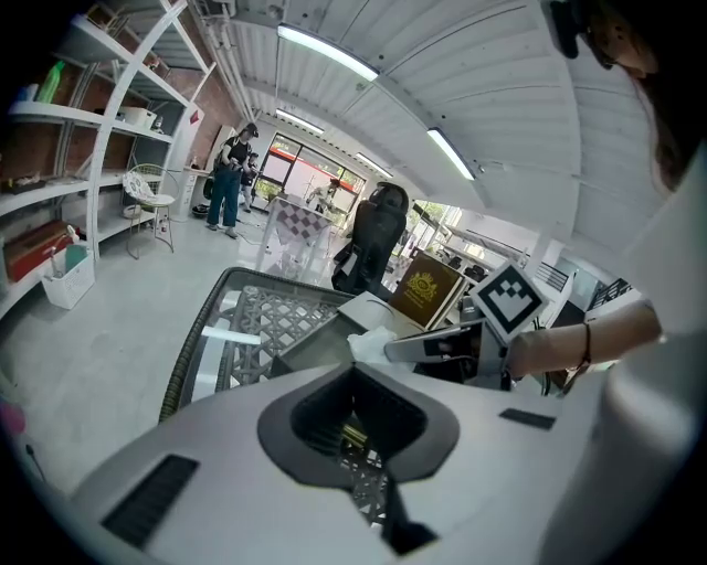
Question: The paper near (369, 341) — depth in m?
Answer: About 0.21 metres.

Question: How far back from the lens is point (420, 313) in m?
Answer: Estimated at 0.44 metres.

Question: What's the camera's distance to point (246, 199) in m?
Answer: Depth: 3.69 metres.

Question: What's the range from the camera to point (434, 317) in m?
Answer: It's roughly 0.42 metres from the lens.

